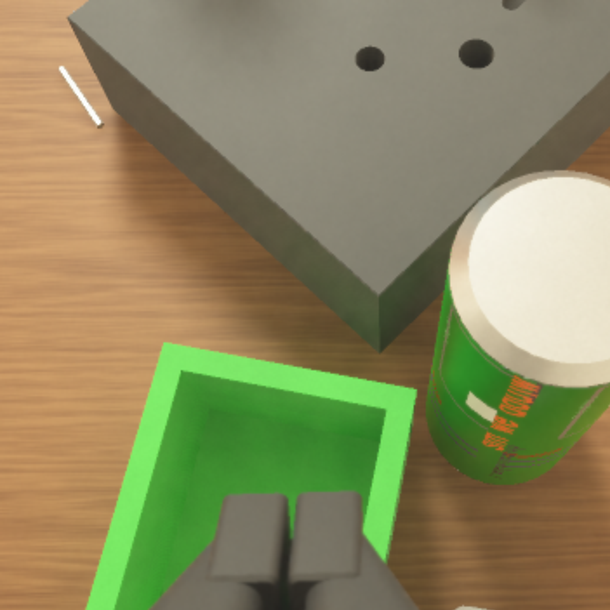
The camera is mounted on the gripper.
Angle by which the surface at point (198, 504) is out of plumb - 90 degrees
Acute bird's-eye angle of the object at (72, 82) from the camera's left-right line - 56 degrees
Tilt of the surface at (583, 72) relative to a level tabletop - 0 degrees
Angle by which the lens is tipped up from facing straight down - 21 degrees
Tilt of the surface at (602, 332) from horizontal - 0 degrees
